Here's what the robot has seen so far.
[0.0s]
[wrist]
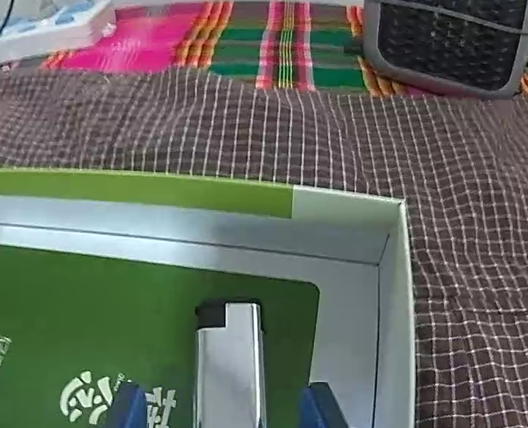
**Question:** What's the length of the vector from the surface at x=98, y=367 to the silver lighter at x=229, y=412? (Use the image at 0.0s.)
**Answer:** 2.0 in

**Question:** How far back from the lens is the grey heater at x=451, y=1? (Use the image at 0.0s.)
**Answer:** 9.7 in

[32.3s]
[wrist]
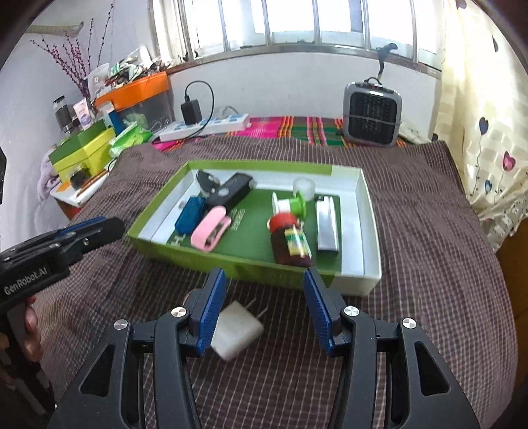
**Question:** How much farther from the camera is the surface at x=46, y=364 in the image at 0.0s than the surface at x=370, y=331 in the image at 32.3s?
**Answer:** 3.0 in

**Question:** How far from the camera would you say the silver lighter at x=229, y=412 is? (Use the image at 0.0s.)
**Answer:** 4.7 in

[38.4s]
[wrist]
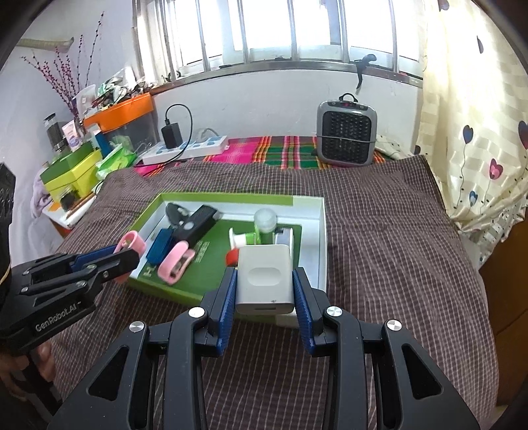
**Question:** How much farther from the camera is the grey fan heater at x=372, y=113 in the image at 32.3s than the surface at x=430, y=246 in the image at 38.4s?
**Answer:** 4.1 in

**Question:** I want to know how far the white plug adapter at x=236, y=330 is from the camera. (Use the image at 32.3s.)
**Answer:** 5.2 in

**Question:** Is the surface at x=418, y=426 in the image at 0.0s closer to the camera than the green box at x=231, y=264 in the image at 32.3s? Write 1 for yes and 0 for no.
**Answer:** 1

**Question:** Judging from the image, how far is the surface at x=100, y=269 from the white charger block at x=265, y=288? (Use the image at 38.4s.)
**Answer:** 4.8 in

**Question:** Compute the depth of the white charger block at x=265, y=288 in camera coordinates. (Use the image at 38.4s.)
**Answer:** 4.1 in

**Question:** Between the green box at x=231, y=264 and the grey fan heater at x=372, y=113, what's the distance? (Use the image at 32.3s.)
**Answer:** 14.2 in

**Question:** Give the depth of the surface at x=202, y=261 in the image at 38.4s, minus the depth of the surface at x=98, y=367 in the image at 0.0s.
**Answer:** 3.4 in

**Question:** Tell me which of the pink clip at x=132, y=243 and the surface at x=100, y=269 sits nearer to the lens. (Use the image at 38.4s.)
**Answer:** the surface at x=100, y=269

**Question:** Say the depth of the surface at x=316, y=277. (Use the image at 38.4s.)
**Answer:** 7.8 in

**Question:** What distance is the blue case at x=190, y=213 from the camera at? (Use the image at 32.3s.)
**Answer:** 8.7 in

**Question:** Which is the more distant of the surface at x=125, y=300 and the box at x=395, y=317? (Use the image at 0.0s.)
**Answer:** the surface at x=125, y=300

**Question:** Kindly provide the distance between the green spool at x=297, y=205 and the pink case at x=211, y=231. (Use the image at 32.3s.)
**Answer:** 3.5 in

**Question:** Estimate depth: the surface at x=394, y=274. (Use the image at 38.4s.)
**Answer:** 7.4 in

